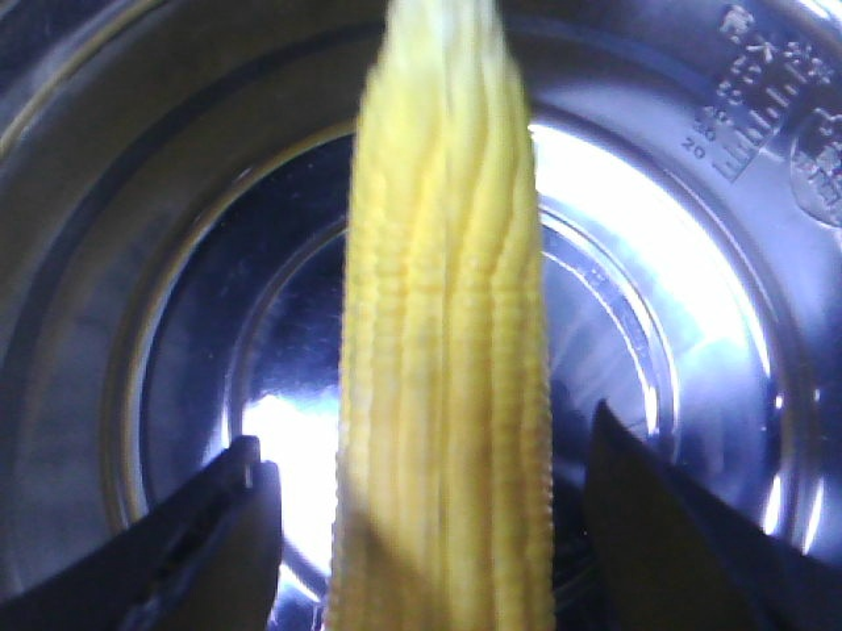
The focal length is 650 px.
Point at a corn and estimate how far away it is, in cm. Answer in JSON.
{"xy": [442, 531], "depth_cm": 10.0}
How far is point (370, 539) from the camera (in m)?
0.103
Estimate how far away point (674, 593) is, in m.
0.081
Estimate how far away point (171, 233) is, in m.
0.179
